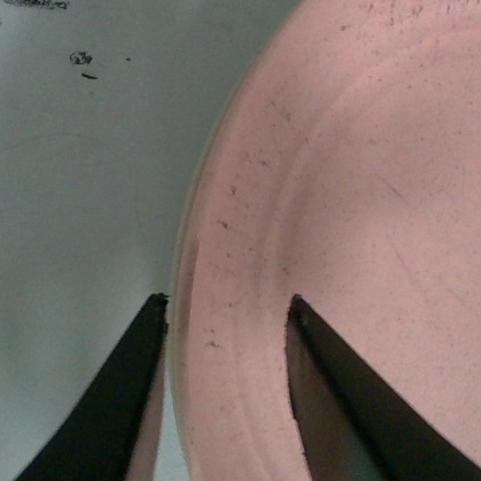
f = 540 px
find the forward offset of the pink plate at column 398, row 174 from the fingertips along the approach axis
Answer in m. The pink plate at column 398, row 174: 0.062 metres.
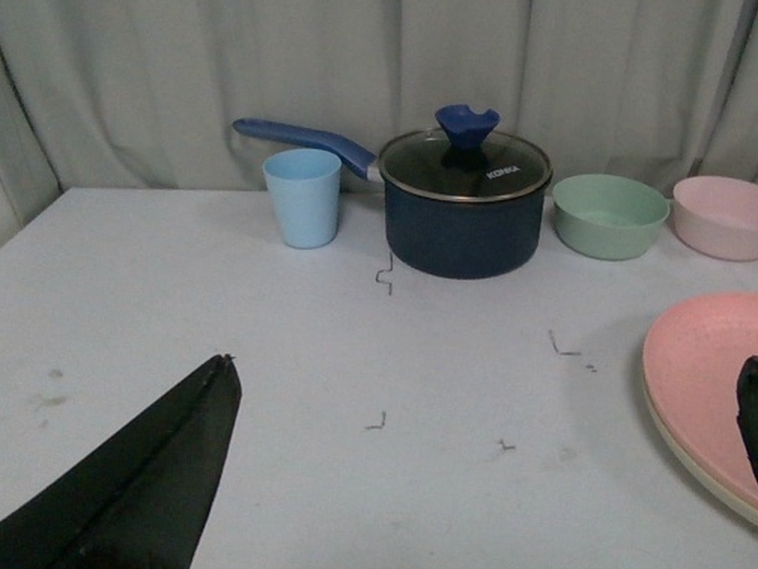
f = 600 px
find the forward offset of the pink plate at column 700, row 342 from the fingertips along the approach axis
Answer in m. The pink plate at column 700, row 342: 0.291 metres.
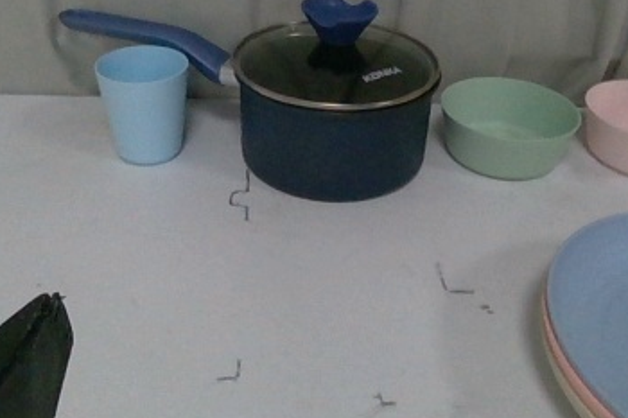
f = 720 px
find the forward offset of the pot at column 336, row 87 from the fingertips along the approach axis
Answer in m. The pot at column 336, row 87: 0.417 metres.
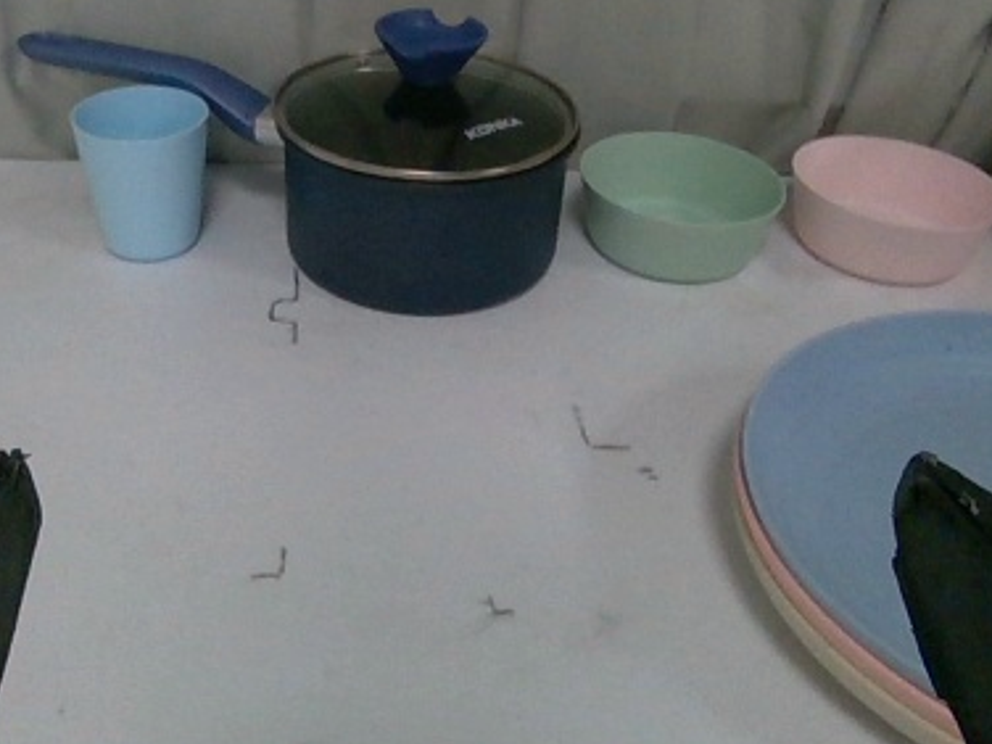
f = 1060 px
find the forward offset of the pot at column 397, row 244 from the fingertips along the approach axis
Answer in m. The pot at column 397, row 244: 0.395 metres.
